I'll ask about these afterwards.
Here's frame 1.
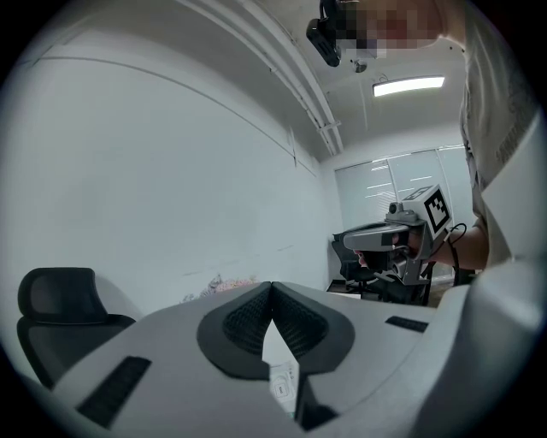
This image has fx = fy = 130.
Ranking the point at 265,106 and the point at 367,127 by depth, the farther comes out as the point at 367,127.
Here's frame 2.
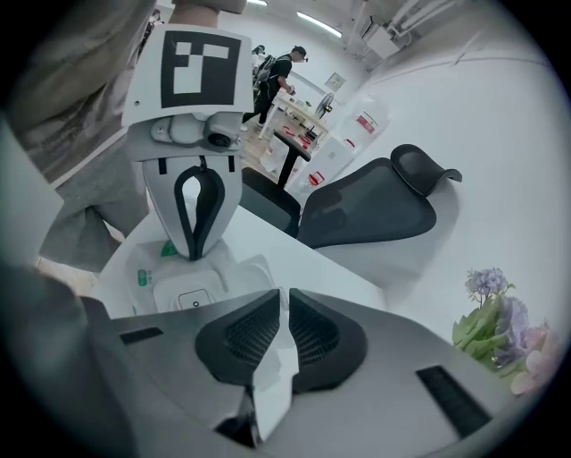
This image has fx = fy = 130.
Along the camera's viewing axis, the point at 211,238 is 0.13 m out.
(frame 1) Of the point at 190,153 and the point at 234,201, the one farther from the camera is the point at 234,201.
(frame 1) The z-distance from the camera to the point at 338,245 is 2.09 m.
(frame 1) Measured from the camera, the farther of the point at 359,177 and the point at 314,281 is the point at 359,177.
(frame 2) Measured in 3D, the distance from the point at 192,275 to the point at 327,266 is 0.25 m.
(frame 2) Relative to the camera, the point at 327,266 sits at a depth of 0.28 m.
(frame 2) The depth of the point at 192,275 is 0.12 m.
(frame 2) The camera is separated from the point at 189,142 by 0.08 m.
